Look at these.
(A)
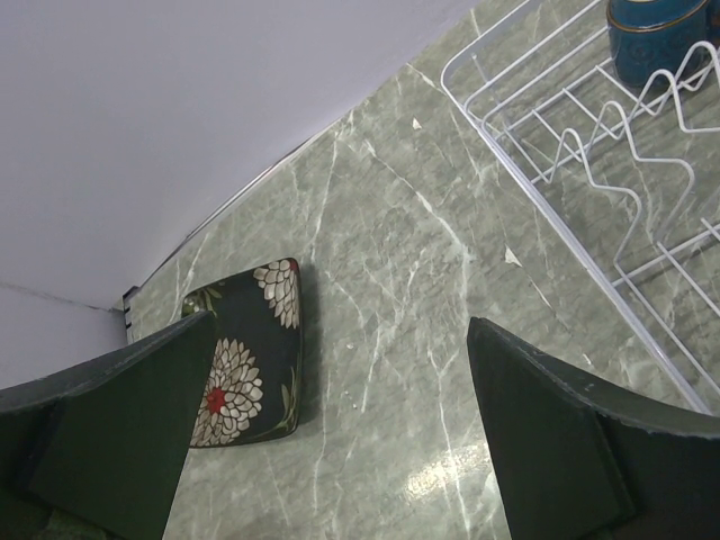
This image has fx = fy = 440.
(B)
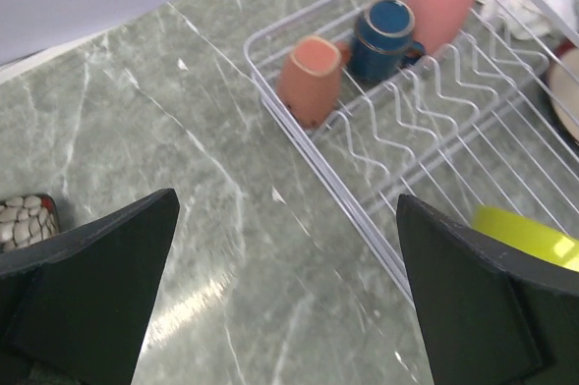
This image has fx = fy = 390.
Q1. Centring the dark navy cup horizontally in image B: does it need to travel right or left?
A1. left

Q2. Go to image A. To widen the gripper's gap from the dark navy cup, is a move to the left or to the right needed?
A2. left

